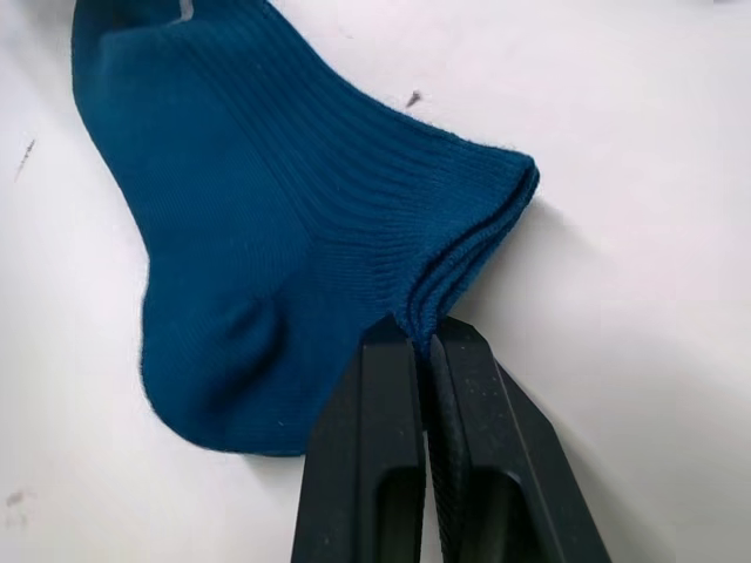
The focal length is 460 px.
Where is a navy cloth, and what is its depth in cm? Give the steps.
Position in the image: (303, 211)
Edge pixels: (142, 374), (325, 63)
Size in the image = sqrt((325 - 142)**2 + (374 - 63)**2) = 361 px
True size ~ 10.7 cm
Depth = focal length * true size / size in the image = 460 * 10.7 / 361 = 13.6 cm
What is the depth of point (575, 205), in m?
0.112
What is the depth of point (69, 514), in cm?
11.2
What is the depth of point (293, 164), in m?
0.133
